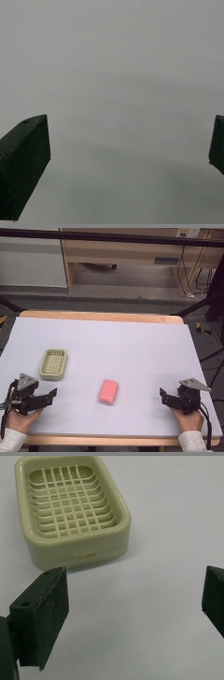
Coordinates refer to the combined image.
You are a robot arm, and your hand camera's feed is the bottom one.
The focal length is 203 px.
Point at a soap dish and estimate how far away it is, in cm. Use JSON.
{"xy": [73, 507], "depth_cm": 18.9}
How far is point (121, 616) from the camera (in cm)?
15.2
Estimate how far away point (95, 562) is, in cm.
17.6
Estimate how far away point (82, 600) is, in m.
0.16
